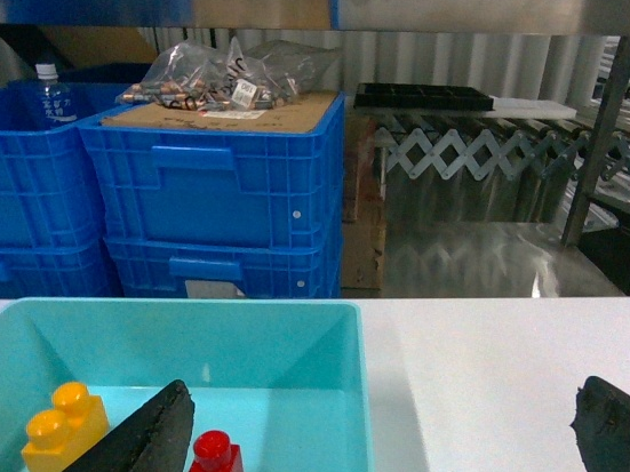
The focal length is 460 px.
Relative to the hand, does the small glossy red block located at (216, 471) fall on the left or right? Left.
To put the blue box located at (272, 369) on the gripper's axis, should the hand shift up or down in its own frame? Down.
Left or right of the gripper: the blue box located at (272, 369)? Left.
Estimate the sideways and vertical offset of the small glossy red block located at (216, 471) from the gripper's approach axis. Left: 9.5 cm; down: 21.2 cm.
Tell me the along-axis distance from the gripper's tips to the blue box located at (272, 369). 26.3 cm.
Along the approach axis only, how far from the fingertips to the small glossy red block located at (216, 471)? 13.5 cm.
